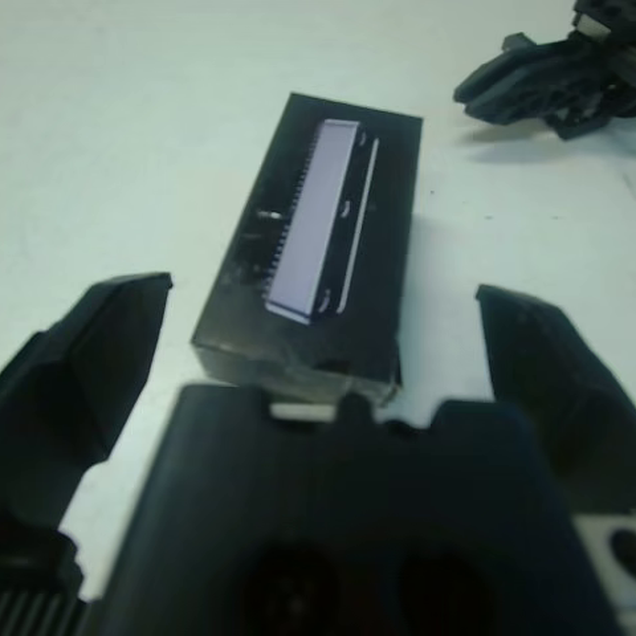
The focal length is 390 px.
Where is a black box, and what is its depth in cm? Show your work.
Location: (300, 318)
Edge pixels: (234, 234), (405, 267)
Span in pixels = √((405 - 234)² + (267 - 234)²) = 174 px
Physical span ≈ 5.6 cm
Distance from the camera = focal length × physical span / span in pixels = 390 × 5.6 / 174 = 12.6 cm
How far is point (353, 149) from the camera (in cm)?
14.9
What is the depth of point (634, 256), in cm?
20.0
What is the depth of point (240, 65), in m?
0.249
